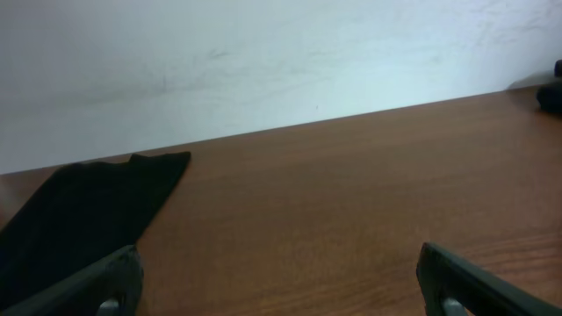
How far apart are the fingertips and the black garment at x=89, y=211 (inches)?
About 17.6 inches

